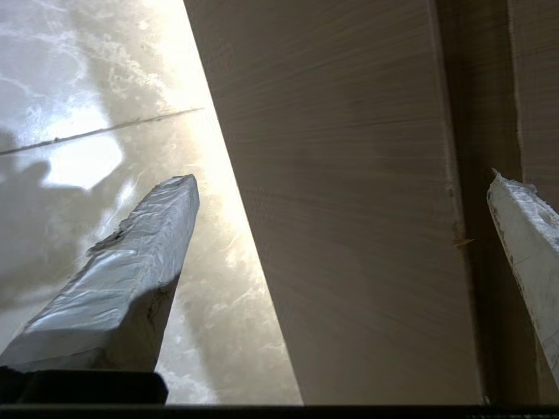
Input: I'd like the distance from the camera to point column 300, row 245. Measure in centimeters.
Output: approximately 34.6 cm
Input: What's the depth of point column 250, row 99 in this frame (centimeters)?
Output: approximately 32.9 cm
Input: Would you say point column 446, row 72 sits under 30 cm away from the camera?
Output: yes
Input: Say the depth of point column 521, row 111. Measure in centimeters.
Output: approximately 14.3 cm
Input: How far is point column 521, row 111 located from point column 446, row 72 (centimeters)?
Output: approximately 3.9 cm
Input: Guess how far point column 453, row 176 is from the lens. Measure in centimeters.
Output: approximately 18.1 cm
